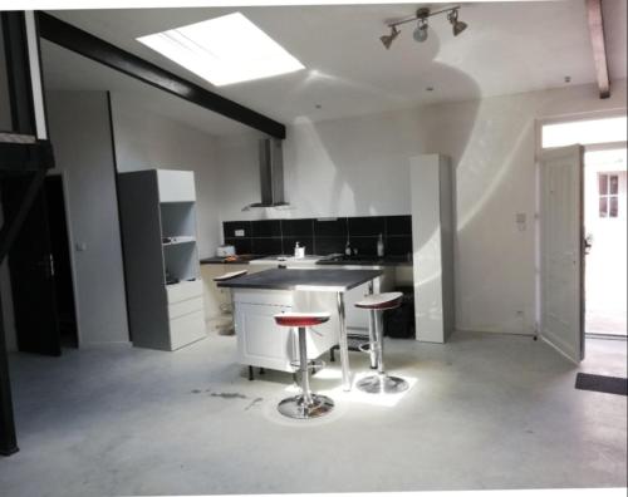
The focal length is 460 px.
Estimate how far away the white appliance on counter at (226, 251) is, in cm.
581.4
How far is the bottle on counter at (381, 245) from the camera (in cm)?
507.4
